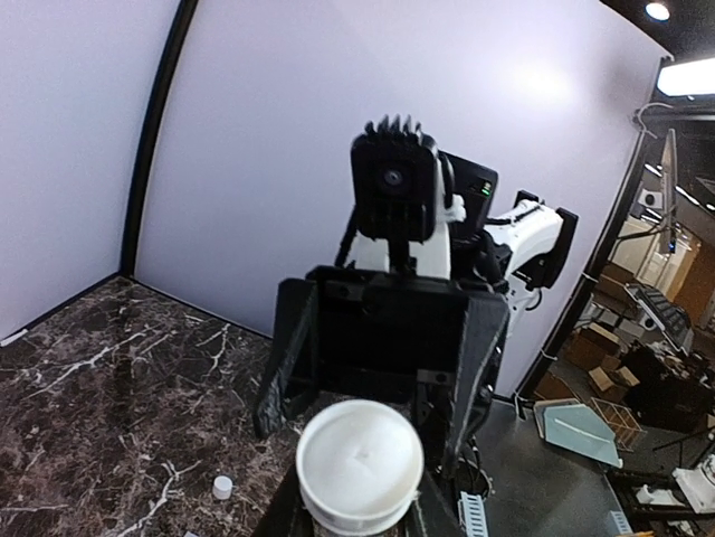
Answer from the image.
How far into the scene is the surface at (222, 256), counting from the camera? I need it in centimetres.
82 centimetres
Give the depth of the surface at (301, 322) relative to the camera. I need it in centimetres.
17 centimetres
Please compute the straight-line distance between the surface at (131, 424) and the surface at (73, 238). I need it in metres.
0.40 metres
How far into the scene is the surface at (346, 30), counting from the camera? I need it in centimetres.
64 centimetres
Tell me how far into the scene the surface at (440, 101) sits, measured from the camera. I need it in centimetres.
67 centimetres
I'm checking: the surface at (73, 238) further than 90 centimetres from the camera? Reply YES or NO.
NO
